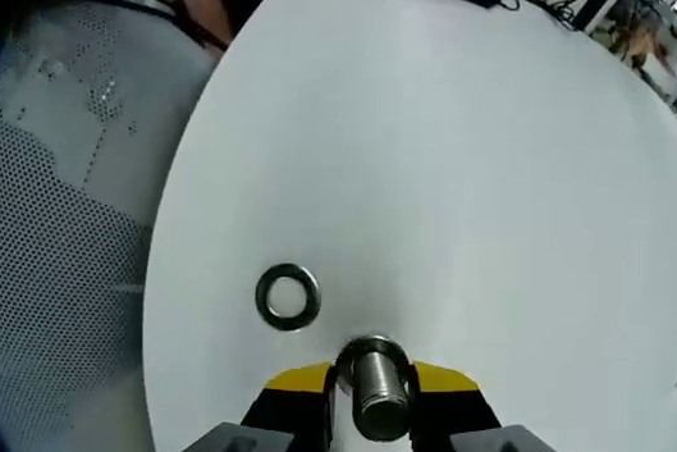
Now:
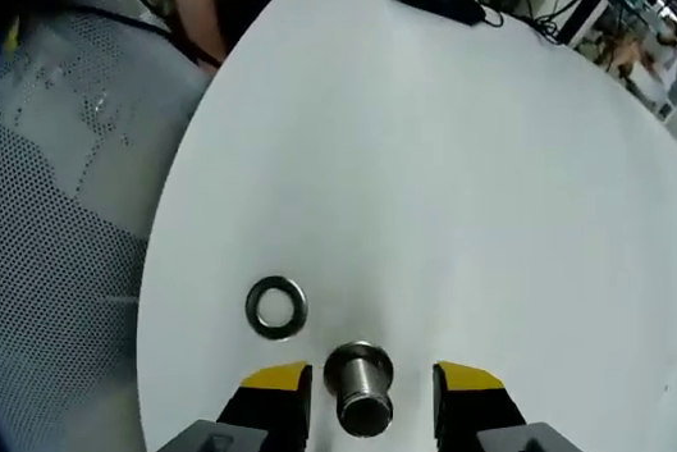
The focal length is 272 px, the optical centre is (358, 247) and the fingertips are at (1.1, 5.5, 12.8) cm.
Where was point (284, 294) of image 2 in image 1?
[296, 283]
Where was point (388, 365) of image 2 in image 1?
[403, 359]
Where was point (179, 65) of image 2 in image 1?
[185, 48]
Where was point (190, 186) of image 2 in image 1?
[195, 170]
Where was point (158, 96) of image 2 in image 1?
[163, 80]
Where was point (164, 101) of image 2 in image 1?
[170, 85]
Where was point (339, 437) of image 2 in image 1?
[352, 431]
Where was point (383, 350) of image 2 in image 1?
[398, 344]
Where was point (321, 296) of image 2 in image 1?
[333, 285]
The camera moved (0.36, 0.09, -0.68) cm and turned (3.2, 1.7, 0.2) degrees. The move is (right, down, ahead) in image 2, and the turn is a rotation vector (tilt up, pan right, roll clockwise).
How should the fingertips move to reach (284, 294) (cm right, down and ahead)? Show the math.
In image 1: (296, 283)
Lens distortion: small
Without the rotation = (296, 283) rotated by (-3.2, -1.7, -0.2) degrees = (287, 299)
Parallax in y = 299 - 294 = 5 px, too small to triangulate
Depth ~ 14.9 cm
Right of the camera ~ -4.2 cm
Down from the camera ~ 2.7 cm
Offset = (right, down, depth) - fingertips = (-4.2, 2.7, 14.9) - (1.1, 5.5, 12.8) = (-5.3, -2.8, 2.1) cm
Between the fingers? no
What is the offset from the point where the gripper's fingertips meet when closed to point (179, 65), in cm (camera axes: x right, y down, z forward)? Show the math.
In image 1: (185, 48)
Lens distortion: too large to triangulate
Depth ~ 15.3 cm
Right of the camera ~ -15.1 cm
Down from the camera ~ -15.3 cm
Offset = (right, down, depth) - fingertips = (-15.1, -15.3, 15.3) - (1.1, 5.5, 12.8) = (-16.2, -20.8, 2.5) cm
Between the fingers? no
